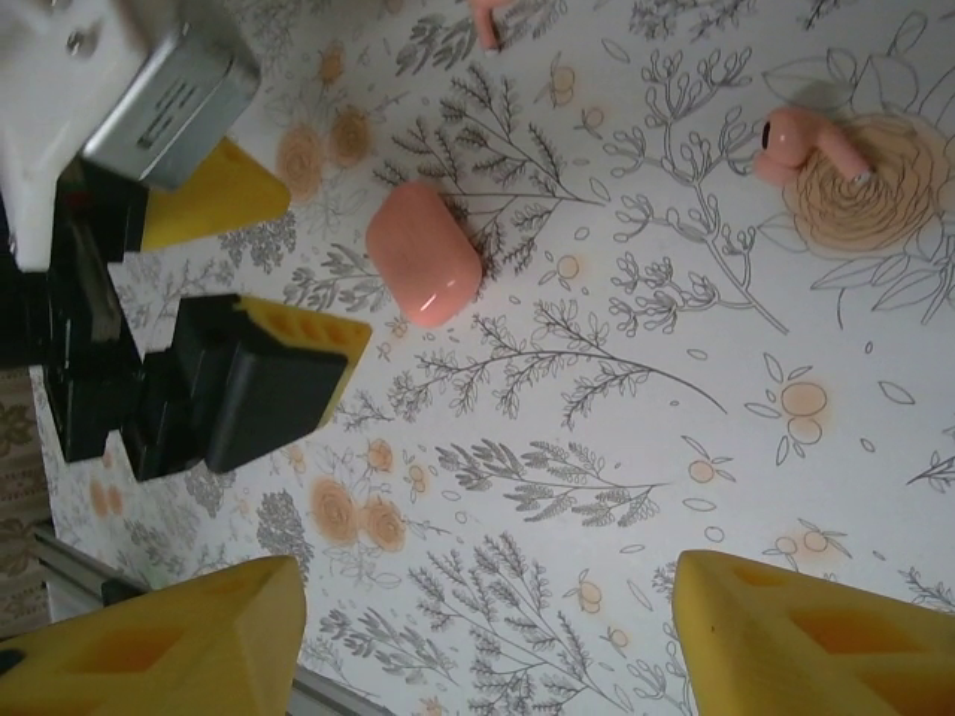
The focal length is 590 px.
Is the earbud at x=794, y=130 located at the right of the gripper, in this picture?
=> Yes.
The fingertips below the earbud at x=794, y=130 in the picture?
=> Yes.
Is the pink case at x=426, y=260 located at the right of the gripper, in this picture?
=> No.
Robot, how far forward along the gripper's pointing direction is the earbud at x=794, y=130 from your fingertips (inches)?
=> Around 4 in.
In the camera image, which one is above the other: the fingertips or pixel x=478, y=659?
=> The fingertips.
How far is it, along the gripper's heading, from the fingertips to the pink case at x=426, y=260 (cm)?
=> Around 17 cm.
